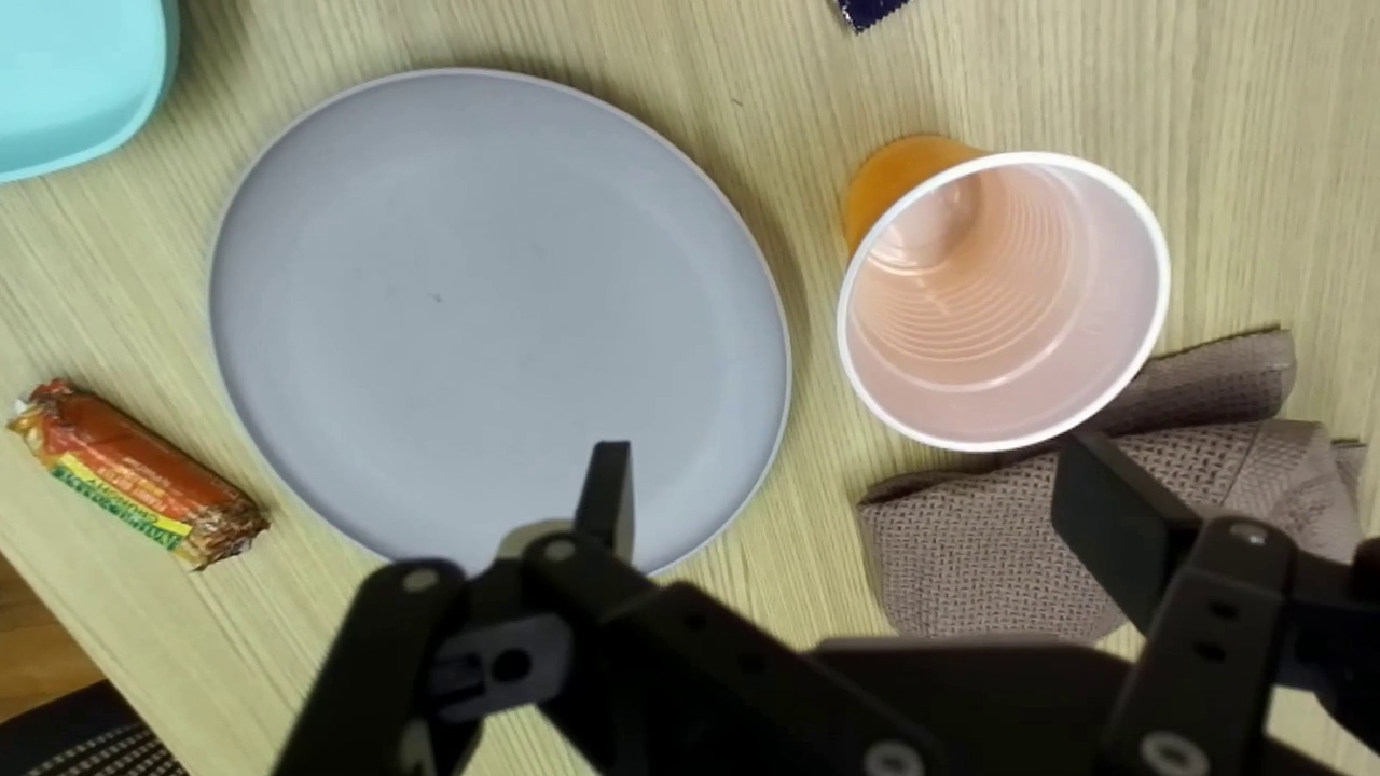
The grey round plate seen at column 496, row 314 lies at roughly 36 centimetres from the camera.
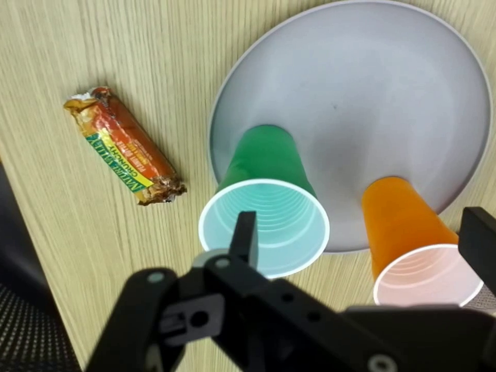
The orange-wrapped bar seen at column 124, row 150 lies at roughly 33 centimetres from the camera.
